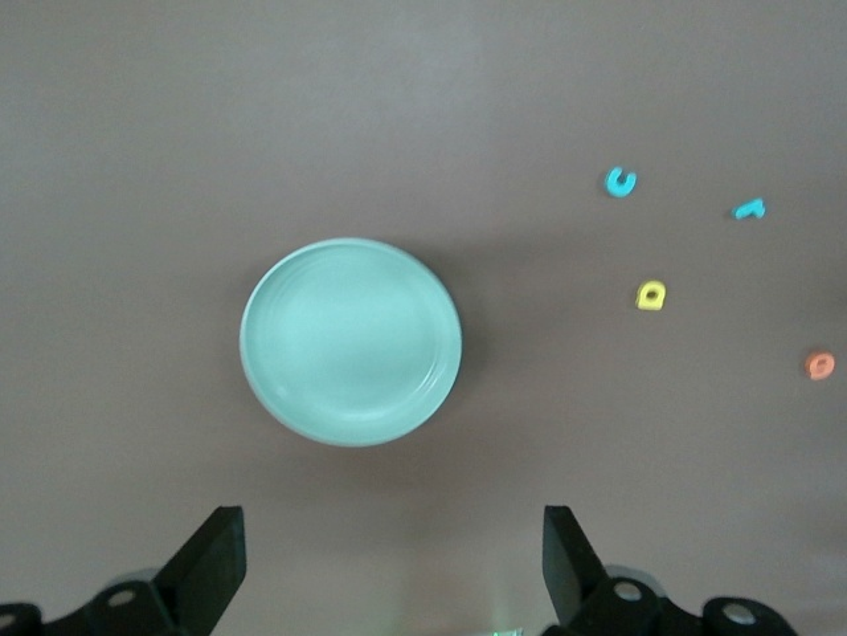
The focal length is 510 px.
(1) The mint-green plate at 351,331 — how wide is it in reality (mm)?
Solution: 198 millimeters
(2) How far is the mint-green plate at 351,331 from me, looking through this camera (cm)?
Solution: 48.1 centimeters
